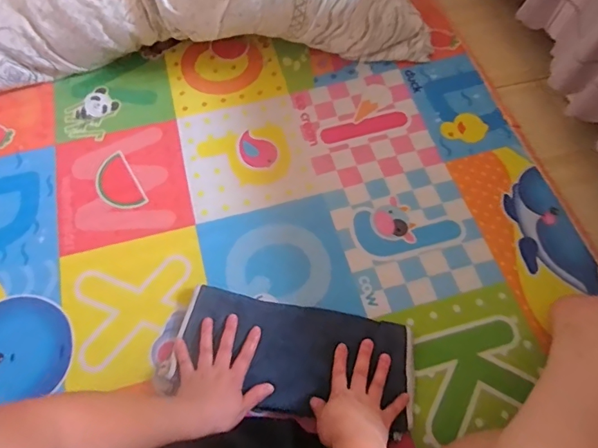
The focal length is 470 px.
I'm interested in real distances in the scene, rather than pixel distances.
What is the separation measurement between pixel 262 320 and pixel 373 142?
36.0 centimetres

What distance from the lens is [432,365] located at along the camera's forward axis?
0.657 metres

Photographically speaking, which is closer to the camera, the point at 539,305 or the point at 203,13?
the point at 539,305

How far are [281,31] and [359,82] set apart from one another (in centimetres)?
17.6

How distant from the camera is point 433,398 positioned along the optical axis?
63.7 cm

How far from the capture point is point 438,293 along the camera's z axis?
27.66 inches

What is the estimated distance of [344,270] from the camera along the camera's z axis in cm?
72.1

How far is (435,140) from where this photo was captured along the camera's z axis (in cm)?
82.4

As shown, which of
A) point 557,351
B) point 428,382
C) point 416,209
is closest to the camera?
point 557,351

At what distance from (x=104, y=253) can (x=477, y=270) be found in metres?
0.569

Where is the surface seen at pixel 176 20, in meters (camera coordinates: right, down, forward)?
(-0.208, -0.347, 0.789)

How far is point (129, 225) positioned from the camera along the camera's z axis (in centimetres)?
75.5

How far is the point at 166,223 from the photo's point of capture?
75.5cm

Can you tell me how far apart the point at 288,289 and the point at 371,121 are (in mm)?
339

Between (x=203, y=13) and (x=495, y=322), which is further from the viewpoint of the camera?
(x=203, y=13)

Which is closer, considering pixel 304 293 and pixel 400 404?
pixel 400 404

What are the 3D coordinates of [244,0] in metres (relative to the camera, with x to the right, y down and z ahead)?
(-0.084, -0.347, 0.718)

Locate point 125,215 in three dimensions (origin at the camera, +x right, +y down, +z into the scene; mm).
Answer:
(-282, -14, 764)

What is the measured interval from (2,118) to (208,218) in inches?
17.30

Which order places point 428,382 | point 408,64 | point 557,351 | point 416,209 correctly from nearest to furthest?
point 557,351 → point 428,382 → point 416,209 → point 408,64

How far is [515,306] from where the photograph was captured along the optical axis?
696mm

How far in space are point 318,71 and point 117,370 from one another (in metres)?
0.611

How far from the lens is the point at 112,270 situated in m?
0.720
